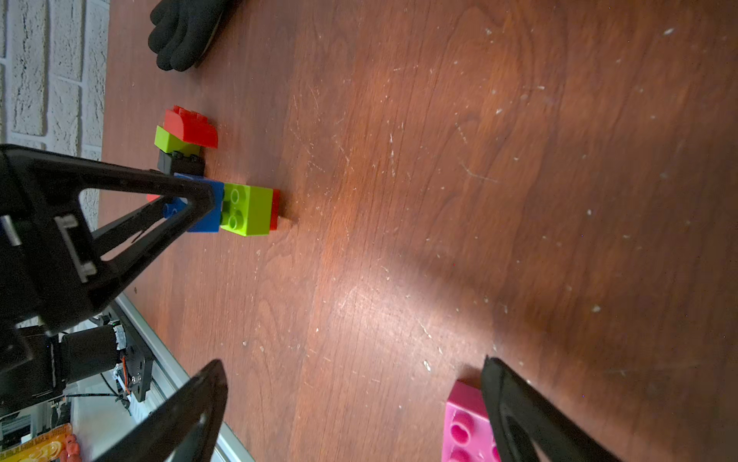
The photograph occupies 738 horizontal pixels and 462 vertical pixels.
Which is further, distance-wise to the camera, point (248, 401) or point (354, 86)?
point (248, 401)

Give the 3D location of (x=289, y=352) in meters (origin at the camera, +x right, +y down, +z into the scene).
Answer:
(-0.052, 0.092, 0.203)

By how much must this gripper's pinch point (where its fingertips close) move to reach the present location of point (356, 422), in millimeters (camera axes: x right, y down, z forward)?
(0, 69, 74)

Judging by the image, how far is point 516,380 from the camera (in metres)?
0.08

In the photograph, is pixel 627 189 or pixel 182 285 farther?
pixel 182 285

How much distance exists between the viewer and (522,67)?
0.381 feet

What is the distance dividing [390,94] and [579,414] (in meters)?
0.17

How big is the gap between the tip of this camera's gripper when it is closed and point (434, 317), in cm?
6.1

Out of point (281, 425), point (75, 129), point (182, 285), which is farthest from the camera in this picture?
point (75, 129)

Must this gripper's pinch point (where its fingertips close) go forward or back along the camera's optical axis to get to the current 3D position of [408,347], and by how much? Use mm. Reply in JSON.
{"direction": "forward", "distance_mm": 53}

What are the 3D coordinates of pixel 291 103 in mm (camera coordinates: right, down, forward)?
(-49, -86, 196)

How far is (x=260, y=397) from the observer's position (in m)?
0.22

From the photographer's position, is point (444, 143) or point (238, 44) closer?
point (444, 143)

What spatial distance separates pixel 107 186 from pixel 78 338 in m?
0.38

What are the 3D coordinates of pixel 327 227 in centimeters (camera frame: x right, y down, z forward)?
(-2.0, 0.0, 17.9)

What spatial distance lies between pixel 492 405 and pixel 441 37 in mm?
157

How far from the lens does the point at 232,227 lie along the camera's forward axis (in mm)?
179

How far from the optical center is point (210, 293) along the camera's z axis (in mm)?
265

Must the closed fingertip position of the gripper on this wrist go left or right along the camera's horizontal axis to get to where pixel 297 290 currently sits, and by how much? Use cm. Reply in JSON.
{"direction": "left", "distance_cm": 4.5}

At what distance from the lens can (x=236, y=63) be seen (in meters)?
0.23

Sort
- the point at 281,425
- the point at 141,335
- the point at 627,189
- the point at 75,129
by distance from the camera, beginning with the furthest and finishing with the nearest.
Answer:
the point at 75,129 > the point at 141,335 > the point at 281,425 > the point at 627,189

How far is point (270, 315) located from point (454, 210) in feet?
0.54

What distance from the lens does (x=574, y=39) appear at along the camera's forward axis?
0.11 metres

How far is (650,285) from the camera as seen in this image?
96 mm

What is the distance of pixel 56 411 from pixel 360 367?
35.16 inches

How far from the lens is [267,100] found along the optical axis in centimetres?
21.1
